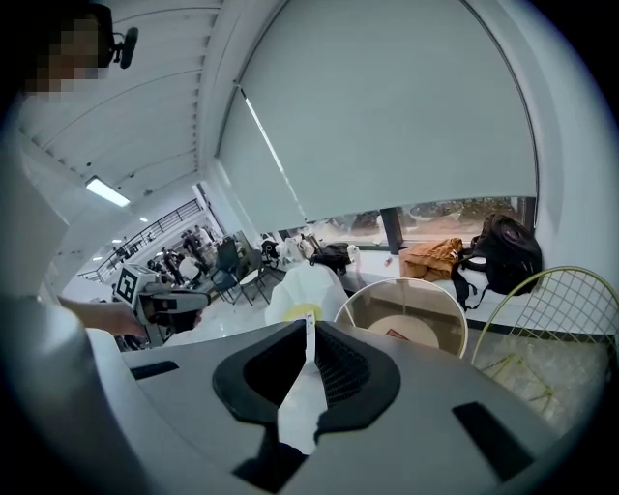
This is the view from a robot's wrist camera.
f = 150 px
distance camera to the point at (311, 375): 83.2 cm
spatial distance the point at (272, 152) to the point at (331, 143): 74.1 cm
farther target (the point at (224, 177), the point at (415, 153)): The point at (224, 177)
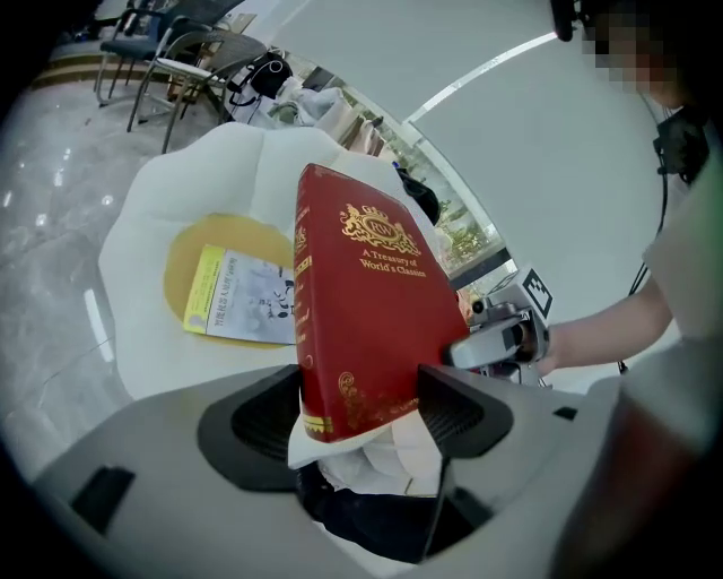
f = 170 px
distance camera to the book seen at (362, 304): 10.0 cm
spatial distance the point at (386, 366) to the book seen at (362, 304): 3.9 cm
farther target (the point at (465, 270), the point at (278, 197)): The point at (465, 270)
